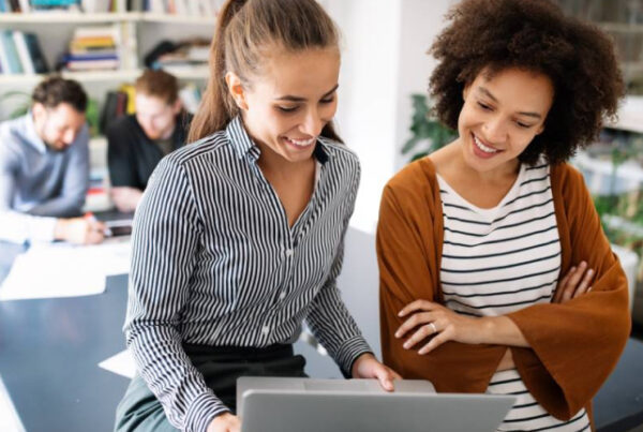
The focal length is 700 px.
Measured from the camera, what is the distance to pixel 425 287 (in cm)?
146

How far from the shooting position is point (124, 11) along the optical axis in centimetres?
436

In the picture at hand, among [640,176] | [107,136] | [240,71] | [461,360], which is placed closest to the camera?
[240,71]

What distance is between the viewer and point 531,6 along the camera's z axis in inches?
59.1

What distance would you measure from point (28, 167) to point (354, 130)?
2580mm

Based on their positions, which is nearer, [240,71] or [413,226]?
[240,71]

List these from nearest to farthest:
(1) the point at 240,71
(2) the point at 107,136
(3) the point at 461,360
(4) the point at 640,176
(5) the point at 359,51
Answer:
(1) the point at 240,71 → (3) the point at 461,360 → (2) the point at 107,136 → (4) the point at 640,176 → (5) the point at 359,51

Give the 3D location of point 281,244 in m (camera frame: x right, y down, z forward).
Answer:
(-0.08, 0.05, 1.31)

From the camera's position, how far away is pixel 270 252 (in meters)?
1.30

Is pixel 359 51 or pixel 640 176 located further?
pixel 359 51

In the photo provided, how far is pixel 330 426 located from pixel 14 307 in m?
1.42

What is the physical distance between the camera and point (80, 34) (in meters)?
4.32

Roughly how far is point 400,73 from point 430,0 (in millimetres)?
516

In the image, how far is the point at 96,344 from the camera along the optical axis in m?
1.95

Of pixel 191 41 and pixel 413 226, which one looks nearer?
pixel 413 226

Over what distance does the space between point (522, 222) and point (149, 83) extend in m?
2.22

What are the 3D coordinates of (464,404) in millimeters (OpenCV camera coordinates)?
(222, 292, 1089)

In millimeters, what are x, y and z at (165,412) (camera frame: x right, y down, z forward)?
(-280, 352, 1264)

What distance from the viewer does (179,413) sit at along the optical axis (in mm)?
1206

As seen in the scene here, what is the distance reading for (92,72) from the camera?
14.2 ft

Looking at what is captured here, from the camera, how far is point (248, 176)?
50.6 inches

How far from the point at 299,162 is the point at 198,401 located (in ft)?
1.61

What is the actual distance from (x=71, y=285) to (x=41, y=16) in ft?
7.89
